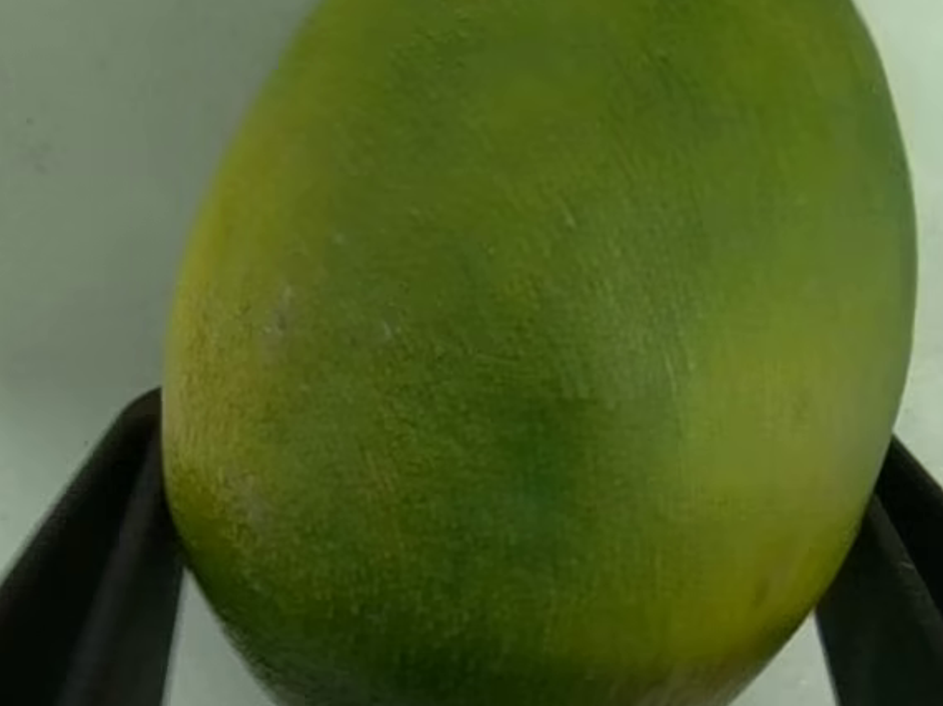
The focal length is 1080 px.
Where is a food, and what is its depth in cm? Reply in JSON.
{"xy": [542, 323], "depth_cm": 7.6}
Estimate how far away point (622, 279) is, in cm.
7.5
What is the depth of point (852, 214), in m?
0.080
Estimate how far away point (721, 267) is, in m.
0.076
